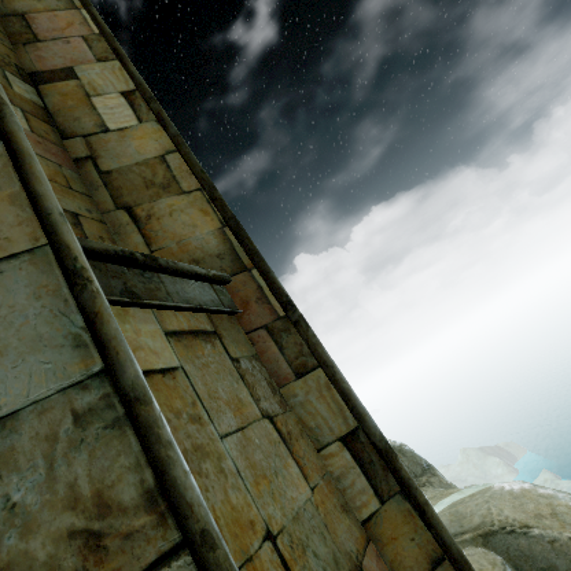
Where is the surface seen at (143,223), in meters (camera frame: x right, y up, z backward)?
(-1.06, 0.46, -3.13)

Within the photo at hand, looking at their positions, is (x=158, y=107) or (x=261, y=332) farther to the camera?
(x=158, y=107)

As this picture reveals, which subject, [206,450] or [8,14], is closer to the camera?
[206,450]

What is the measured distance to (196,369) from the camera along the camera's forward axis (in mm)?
2137

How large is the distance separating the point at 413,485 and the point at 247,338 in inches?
51.7

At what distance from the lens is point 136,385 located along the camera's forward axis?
1328 millimetres

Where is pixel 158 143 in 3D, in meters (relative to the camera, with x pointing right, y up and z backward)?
(-1.08, 1.20, -3.56)

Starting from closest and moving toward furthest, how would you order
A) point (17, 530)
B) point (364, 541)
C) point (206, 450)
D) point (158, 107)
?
point (17, 530)
point (206, 450)
point (364, 541)
point (158, 107)

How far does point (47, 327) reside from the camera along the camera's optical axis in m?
1.35

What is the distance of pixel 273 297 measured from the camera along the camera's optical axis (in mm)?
3173

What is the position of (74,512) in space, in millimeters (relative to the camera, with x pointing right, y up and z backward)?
(-577, -619, -1146)

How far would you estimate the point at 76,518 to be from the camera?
3.74 feet

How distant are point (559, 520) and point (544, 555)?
1.84 feet

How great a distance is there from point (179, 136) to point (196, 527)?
3122 millimetres

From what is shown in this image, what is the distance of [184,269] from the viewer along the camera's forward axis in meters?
2.55

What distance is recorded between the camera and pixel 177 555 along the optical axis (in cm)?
118

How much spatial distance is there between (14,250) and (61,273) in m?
0.19

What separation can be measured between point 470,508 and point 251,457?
22.9 ft

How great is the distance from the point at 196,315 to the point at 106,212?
3.96 ft

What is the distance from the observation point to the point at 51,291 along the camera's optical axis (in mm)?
1414

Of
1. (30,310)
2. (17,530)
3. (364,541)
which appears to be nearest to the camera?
(17,530)

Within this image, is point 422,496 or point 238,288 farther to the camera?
point 238,288

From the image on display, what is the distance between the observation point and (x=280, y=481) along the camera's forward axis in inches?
84.8
